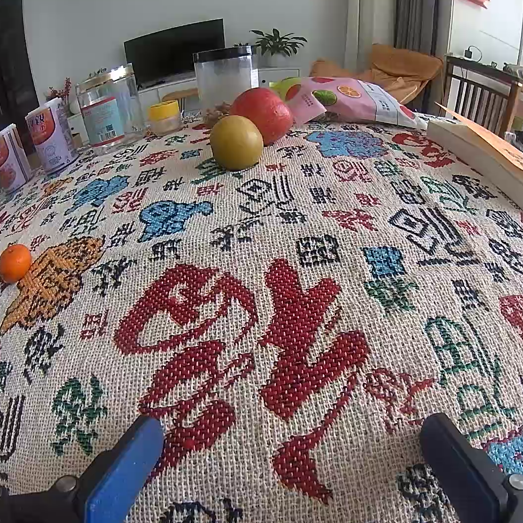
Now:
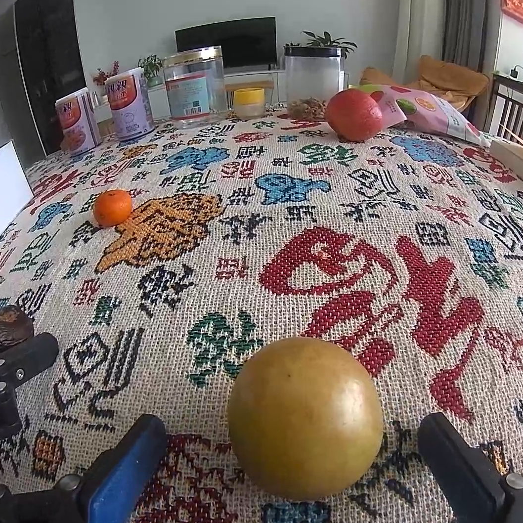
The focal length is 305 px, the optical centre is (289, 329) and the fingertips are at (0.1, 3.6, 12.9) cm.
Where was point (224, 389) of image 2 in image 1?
[76, 459]
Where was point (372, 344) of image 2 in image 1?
[211, 408]
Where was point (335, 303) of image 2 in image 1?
[179, 359]
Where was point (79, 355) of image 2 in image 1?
out of view
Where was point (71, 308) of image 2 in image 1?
out of view
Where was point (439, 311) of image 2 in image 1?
[304, 356]
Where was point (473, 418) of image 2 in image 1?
[330, 496]
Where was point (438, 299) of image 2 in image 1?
[306, 340]
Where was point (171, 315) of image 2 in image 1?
[43, 381]
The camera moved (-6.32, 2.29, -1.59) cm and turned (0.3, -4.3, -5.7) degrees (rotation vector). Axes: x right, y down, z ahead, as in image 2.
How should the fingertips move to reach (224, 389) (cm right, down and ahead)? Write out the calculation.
Match in image 1: (76, 459)
Lens distortion: too large to triangulate
Depth by eye ≈ 12.2 cm
Right of the camera = (x - centre x) × depth / focal length = (224 - 289) × 12.2 / 305 = -2.6 cm
Down from the camera = (y - centre y) × depth / focal length = (389 - 329) × 12.2 / 305 = 2.4 cm
From the fingertips = (right, down, depth) - fingertips = (-2.6, 2.4, 12.2) - (0.1, 3.6, 12.9) = (-2.7, -1.2, -0.7) cm
Is that point where the fingertips would close? maybe
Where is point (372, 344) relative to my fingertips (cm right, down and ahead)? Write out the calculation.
Match in image 1: (211, 408)
Lens distortion: small
With the camera's turn undone = (211, 408) rotated by (-0.3, 4.3, 5.7) degrees = (227, 401)
Parallax in x = 227 - 372 = -145 px
Pixels from centre = 227 - 289 = -62 px
Depth = (focal length × move right - pixels from centre × move ahead) / parallax = (305 × (-6.32) - (-62) × (-1.59)) / (-145) = (-1927.6 - 98.58) / (-145) = -2026.18 / (-145) = 14.0 cm
Right of the camera = (x - centre x) × depth / focal length = (372 - 289) × 14.0 / 305 = 3.8 cm
Down from the camera = (y - centre y) × depth / focal length = (344 - 329) × 14.0 / 305 = 0.7 cm
From the fingertips = (right, down, depth) - fingertips = (3.8, 0.7, 14.0) - (0.1, 3.6, 12.9) = (3.7, -2.9, 1.1) cm
Is that point where the fingertips would close? no
